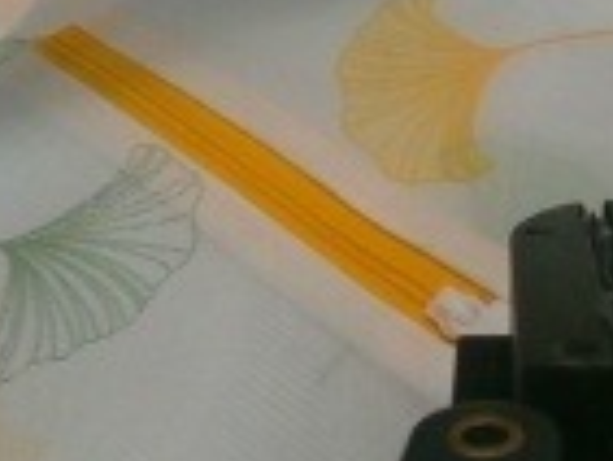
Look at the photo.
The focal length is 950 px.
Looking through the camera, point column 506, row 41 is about 18.9 cm away.
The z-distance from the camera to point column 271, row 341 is 16.7 cm.
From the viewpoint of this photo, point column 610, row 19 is 18.6 cm away.
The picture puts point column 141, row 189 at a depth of 19.2 cm.
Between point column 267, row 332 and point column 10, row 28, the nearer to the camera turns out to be point column 267, row 332.
